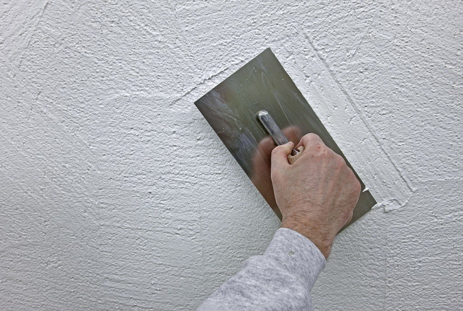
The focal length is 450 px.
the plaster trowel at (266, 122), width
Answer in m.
0.135m
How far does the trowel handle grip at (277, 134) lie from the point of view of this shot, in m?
0.656m
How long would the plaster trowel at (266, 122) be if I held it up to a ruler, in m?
0.278m
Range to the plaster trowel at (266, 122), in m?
0.654m
